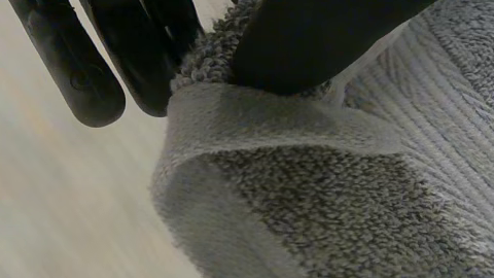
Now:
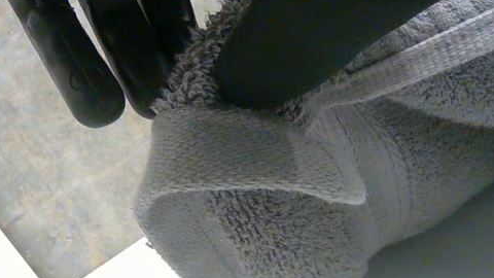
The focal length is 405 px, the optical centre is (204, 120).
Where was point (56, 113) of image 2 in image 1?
[51, 269]
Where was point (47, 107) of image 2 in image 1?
[41, 262]
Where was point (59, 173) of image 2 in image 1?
out of view
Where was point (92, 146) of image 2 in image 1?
out of view
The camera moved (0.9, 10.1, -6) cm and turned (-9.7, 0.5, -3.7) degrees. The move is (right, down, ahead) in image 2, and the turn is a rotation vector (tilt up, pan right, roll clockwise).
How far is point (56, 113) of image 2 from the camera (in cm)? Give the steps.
Match in image 1: (51, 269)
Lens distortion: small
Without the rotation = (51, 269) rotated by (9.7, -0.5, 3.7) degrees = (47, 186)
Shift in y = 186 − 113 = 73 px
Pixels from centre = 186 − 120 = 66 px
Depth = (focal length × move down − pixels from centre × move ahead) ÷ shift = (405 × 10.1 − 66 × (-6)) ÷ 73 = (4090.5 − (-396)) ÷ 73 = 4486.5 ÷ 73 = 61.5 cm
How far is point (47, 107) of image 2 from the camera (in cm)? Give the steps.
Match in image 1: (41, 262)
Lens distortion: small
Without the rotation = (41, 262) rotated by (9.7, -0.5, 3.7) degrees = (37, 179)
Shift in y = 179 − 107 = 72 px
Pixels from centre = 179 − 120 = 59 px
Depth = (focal length × move down − pixels from centre × move ahead) ÷ shift = (405 × 10.1 − 59 × (-6)) ÷ 72 = (4090.5 − (-354)) ÷ 72 = 4444.5 ÷ 72 = 61.7 cm
